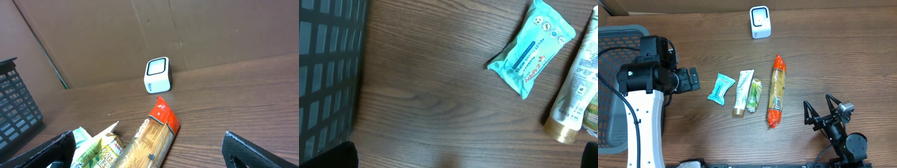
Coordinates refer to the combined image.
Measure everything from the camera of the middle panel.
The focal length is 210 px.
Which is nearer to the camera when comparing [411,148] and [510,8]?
[510,8]

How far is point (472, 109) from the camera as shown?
35.0 centimetres

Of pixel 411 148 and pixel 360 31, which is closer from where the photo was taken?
pixel 360 31

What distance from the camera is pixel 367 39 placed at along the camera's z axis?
0.343 meters

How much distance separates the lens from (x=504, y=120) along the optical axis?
0.350m

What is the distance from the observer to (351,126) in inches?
13.73

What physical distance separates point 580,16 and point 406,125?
33.0 centimetres

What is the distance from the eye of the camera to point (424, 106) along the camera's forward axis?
13.98 inches

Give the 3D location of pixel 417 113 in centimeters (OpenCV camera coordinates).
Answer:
(-5.1, 4.8, 35.8)

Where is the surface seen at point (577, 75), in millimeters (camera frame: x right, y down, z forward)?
(188, -12, 295)

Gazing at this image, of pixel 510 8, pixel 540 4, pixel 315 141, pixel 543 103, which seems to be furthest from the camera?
pixel 543 103

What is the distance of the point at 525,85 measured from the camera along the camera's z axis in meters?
0.308

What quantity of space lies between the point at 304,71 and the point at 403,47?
169mm

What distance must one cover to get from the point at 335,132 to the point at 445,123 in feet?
0.521

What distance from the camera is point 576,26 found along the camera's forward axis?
0.316 m

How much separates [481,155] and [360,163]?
0.209 m

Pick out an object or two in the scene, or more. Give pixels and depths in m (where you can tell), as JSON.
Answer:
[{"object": "gold cap", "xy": [562, 131], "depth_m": 0.299}, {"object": "dark grey mesh basket", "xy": [307, 59]}, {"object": "teal wipes packet", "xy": [532, 47], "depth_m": 0.294}]

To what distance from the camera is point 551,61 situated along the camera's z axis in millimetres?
328
